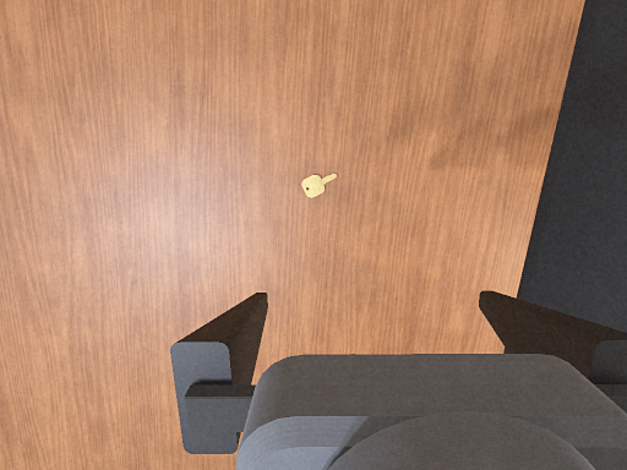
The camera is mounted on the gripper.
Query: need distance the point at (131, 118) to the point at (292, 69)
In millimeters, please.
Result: The distance is about 191 mm.
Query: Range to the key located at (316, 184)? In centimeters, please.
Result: 40.8 cm or so.
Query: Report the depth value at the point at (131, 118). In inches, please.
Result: 15.5 in.
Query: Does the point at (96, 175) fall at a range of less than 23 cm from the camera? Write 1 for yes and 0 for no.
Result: 0
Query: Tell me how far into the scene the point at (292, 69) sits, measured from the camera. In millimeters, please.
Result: About 380 mm from the camera.
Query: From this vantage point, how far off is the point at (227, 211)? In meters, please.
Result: I'd say 0.420 m.
